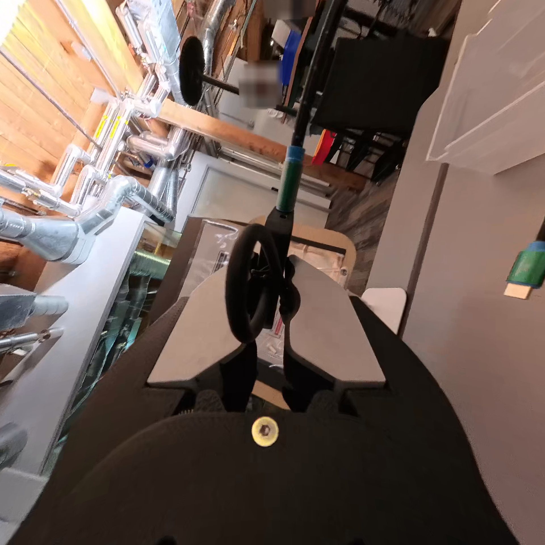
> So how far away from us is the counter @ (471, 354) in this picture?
0.29 m.
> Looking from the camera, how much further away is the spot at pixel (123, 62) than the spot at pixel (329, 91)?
1.40 m.
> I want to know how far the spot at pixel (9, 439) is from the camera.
2.20 m.
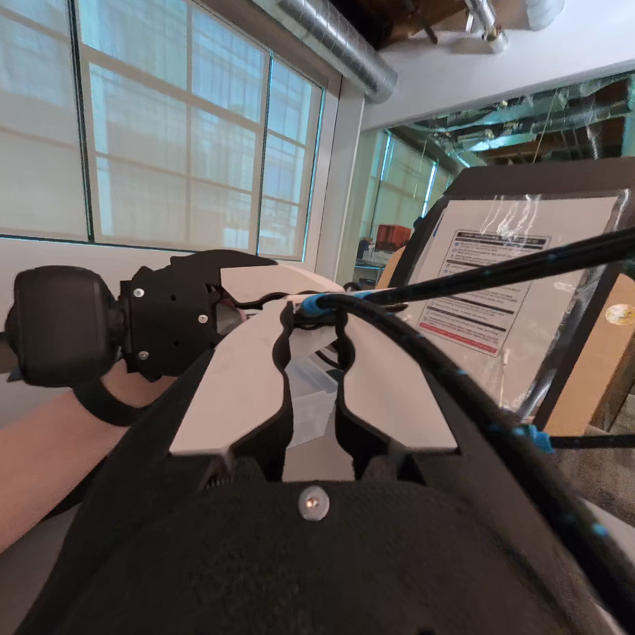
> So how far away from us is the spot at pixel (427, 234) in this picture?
0.48 m.
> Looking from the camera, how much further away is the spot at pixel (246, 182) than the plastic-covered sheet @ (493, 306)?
2.57 m.
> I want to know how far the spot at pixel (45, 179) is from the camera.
1.96 m.
